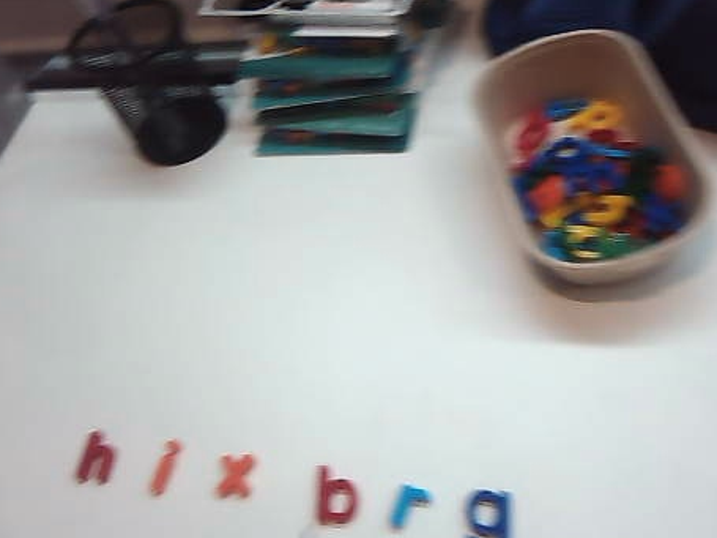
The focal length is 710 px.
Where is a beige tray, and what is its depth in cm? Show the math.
Position in the image: (678, 243)
Edges: (508, 182), (685, 126)
Apparent size = sqrt((685 - 508)^2 + (182 - 126)^2) = 186 px
Real size ≈ 11.1 cm
Distance from the camera = focal length * real size / apparent size = 710 * 11.1 / 186 = 42.4 cm
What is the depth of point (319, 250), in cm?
50.7
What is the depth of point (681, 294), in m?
0.427
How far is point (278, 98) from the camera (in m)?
0.570
